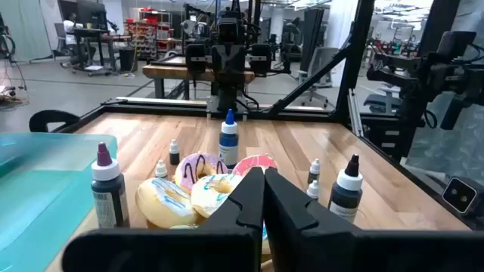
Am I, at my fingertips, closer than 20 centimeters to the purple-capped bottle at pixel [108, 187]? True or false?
false

